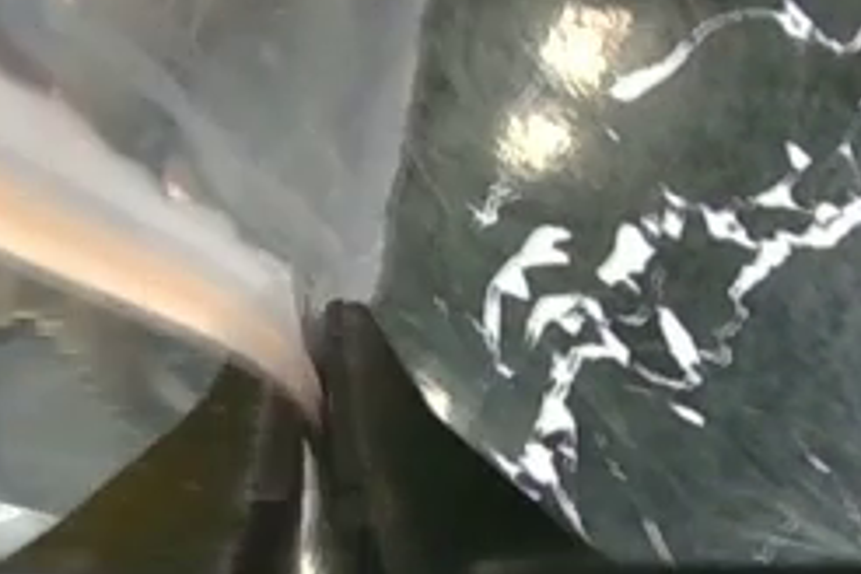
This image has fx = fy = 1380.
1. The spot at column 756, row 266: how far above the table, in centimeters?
approximately 0.0 centimeters
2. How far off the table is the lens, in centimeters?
approximately 24.6 centimeters
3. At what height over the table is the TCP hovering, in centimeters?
approximately 13.7 centimeters
